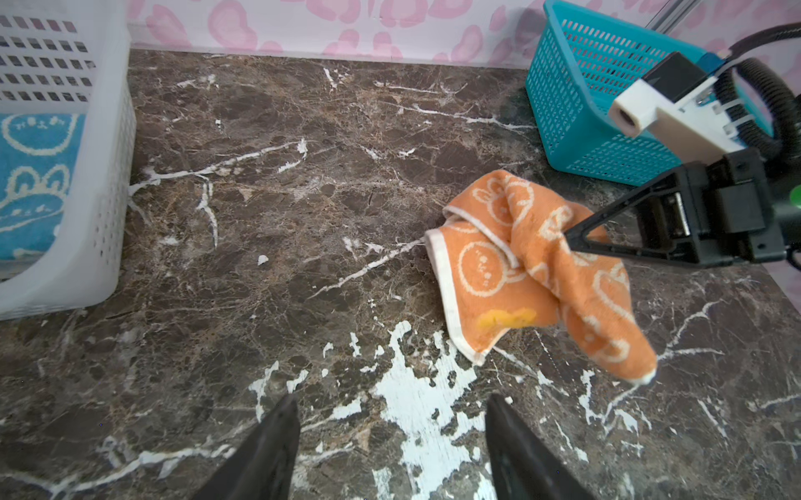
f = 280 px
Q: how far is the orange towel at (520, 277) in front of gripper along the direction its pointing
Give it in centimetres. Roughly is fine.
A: 16 cm
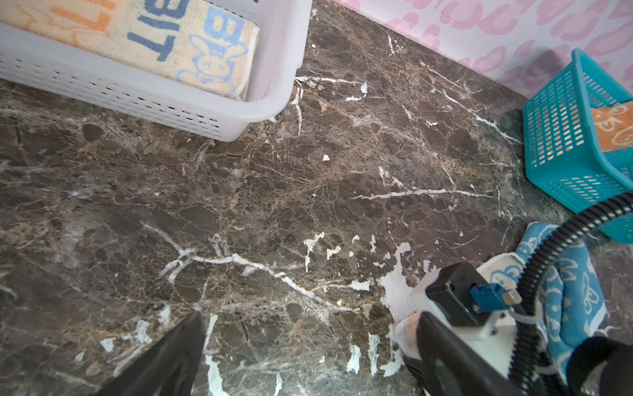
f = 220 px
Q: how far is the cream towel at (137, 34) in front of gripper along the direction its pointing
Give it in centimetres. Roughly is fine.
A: 21 cm
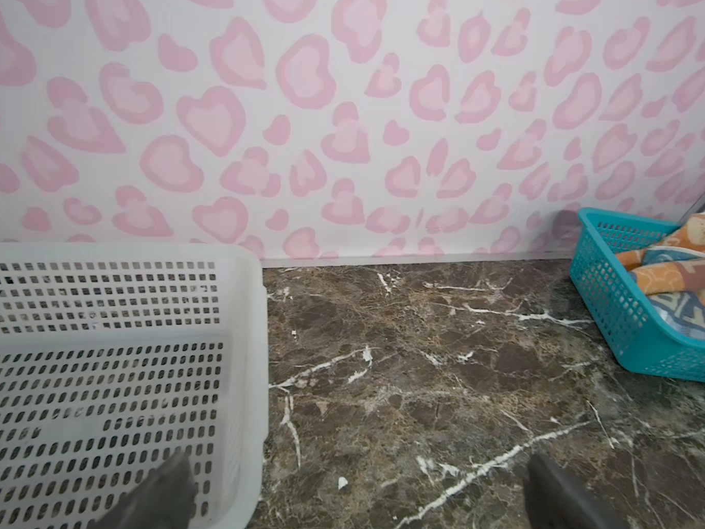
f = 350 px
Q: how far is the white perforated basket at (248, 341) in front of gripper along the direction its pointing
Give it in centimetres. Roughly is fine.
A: 18 cm
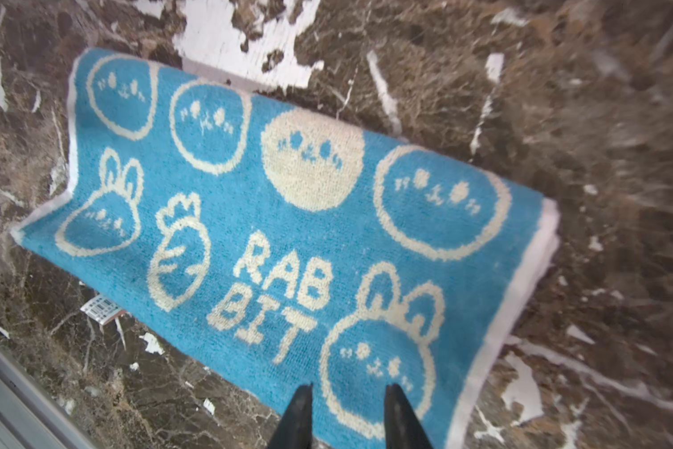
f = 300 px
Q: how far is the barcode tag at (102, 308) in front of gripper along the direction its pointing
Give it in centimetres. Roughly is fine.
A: 9 cm
